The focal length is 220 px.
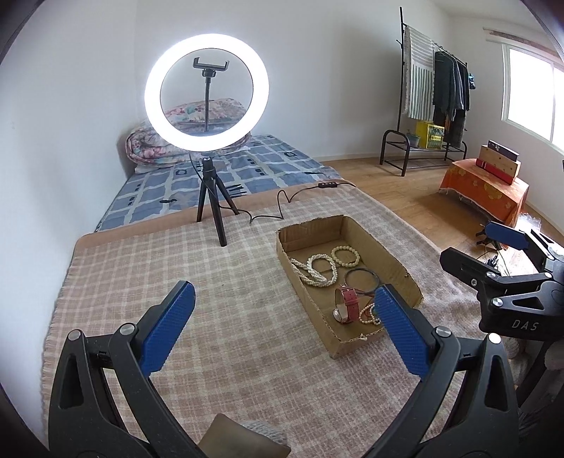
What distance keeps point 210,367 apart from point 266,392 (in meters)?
0.088

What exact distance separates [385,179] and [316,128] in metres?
0.749

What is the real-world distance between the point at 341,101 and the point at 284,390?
6.815ft

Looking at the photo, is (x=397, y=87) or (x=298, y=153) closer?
(x=298, y=153)

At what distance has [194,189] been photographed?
789 mm

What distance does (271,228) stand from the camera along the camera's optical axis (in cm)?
53.9

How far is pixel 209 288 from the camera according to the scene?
1.246 ft

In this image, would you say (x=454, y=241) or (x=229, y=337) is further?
(x=454, y=241)

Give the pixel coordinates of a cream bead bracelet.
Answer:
[345, 255]

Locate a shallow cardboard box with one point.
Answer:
[395,257]

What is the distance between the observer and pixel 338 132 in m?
1.892

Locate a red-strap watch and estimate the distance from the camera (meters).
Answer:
(347, 305), 0.280 meters

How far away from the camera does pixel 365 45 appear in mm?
1447

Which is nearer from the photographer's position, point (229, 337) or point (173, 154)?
point (229, 337)

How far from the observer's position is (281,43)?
1.277 meters

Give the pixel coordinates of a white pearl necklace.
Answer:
(317, 270)

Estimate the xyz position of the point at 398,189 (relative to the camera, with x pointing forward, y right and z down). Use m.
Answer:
(1.502, 0.894, -0.253)

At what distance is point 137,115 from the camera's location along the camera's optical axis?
1.169 meters

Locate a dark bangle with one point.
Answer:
(362, 280)

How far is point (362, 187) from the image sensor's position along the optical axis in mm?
1530

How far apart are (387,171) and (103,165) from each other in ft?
6.932

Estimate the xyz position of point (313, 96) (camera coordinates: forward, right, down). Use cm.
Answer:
(162.4, 26.2, -107.7)

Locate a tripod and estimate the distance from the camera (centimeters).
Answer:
(207,90), 36.0 centimeters
